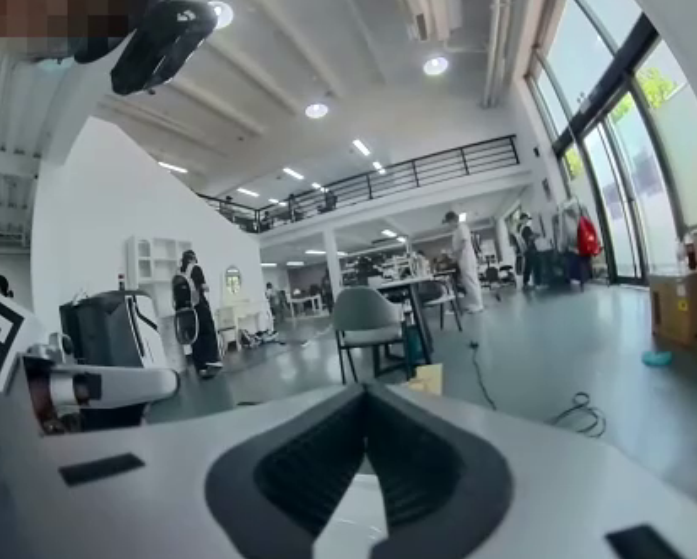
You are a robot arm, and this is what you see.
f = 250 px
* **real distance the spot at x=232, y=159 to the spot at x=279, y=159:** 2.0 m.
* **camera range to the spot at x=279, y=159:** 7.5 m.
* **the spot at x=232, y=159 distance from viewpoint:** 8.1 m.
